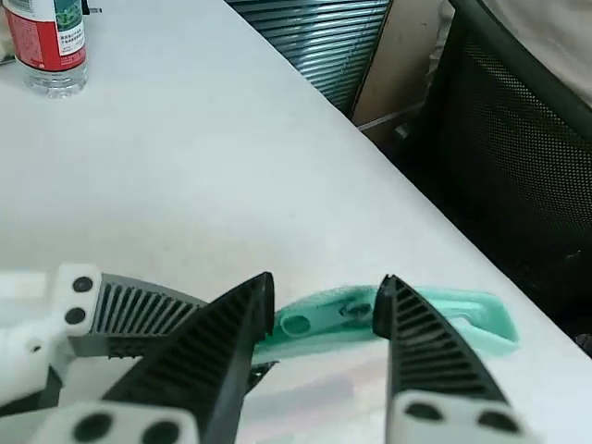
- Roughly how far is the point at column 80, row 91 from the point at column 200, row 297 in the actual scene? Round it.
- Straight line: 10 in.
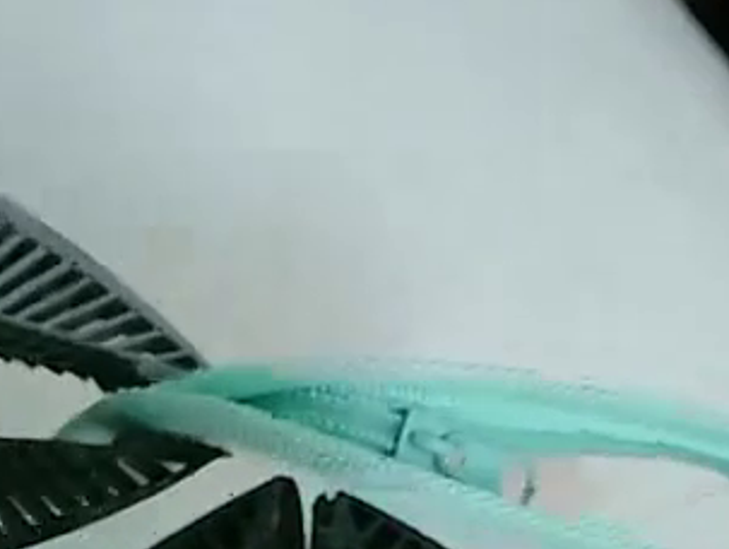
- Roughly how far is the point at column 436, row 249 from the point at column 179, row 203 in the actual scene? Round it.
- Straight line: 4 in.
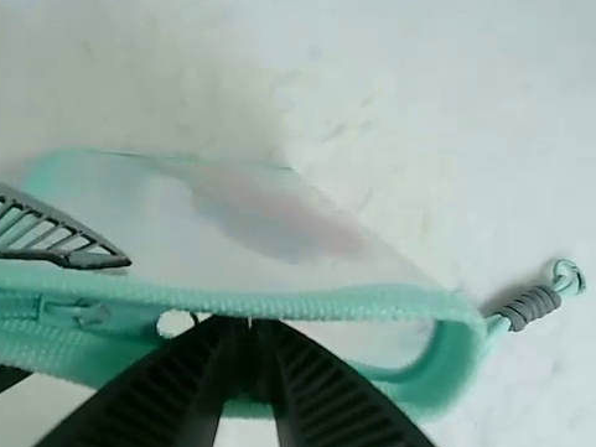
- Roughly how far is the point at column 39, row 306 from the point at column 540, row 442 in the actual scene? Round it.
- Straight line: 11 in.
